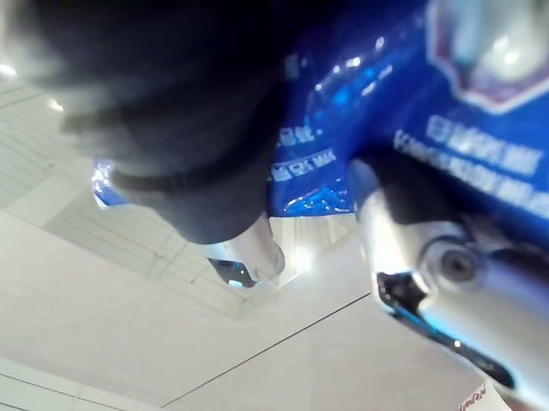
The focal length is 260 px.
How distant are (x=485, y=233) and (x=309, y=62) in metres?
0.057

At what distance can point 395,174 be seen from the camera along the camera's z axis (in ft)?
0.215

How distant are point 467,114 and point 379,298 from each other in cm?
4.6

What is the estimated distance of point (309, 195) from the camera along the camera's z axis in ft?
0.322

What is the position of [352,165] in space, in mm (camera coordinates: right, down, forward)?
(26, -15, 78)

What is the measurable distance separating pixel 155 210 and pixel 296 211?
0.169ft

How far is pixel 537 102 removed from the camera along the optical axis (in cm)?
4.6

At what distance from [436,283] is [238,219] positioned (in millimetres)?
62

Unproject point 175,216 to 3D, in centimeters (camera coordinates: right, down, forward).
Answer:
(-3.1, 0.0, 8.7)

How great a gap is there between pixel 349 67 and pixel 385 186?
30 millimetres

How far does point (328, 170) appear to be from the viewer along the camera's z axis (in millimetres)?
86

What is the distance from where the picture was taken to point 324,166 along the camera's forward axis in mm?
85

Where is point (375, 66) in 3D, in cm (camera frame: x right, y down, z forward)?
(2.5, -3.4, 6.0)

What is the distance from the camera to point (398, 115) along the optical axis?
0.064 m

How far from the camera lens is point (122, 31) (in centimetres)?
4.4

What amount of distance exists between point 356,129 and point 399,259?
0.121 ft

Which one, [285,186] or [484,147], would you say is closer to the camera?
[484,147]

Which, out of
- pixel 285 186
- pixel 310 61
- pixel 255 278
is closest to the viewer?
pixel 310 61

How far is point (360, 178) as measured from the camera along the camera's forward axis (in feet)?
0.240

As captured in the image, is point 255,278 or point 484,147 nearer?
point 484,147

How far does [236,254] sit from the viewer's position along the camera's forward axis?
0.108 meters

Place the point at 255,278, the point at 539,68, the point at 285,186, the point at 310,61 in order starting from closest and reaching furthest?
the point at 539,68 → the point at 310,61 → the point at 285,186 → the point at 255,278

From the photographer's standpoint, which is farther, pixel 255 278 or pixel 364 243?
pixel 255 278
